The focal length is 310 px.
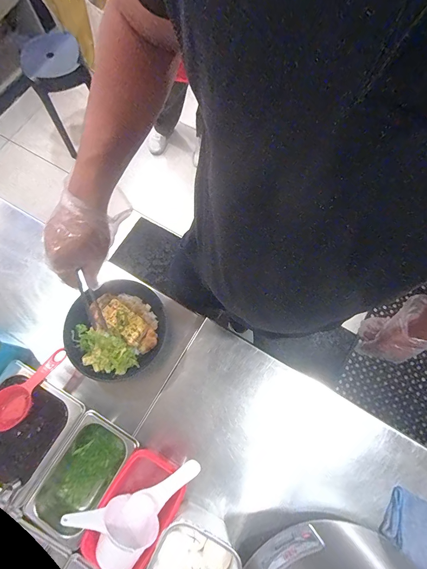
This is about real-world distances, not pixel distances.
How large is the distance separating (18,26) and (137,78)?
2.286 meters

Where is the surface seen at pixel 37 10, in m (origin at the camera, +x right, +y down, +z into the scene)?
(-1.080, -1.685, 1.881)

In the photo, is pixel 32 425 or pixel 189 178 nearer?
pixel 32 425

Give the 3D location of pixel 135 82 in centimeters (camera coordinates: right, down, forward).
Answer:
(-9.6, -25.0, 38.0)

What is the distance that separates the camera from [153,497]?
493 millimetres

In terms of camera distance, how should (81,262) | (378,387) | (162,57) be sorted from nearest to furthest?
(162,57), (81,262), (378,387)

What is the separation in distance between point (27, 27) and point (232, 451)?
2.614 meters

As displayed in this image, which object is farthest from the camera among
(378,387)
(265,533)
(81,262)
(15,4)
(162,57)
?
(15,4)

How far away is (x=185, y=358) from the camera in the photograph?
0.616 meters

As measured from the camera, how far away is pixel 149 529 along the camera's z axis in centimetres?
47.8

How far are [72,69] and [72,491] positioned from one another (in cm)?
166.7

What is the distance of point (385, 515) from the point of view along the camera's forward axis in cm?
53.6

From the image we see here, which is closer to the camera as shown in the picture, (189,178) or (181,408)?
(181,408)

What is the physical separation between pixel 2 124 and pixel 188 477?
2.429 metres

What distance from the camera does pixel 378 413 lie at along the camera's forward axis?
1.361 meters

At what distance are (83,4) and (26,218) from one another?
176.7 cm

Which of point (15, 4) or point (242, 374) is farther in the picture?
point (15, 4)

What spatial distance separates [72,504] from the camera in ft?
1.660

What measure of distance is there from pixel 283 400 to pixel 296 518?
0.190m

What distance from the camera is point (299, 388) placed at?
0.622 metres

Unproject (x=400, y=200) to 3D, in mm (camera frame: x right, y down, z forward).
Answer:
(148, -66, 242)

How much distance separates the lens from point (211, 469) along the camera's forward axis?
0.559 m

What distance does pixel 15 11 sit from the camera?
181.9cm
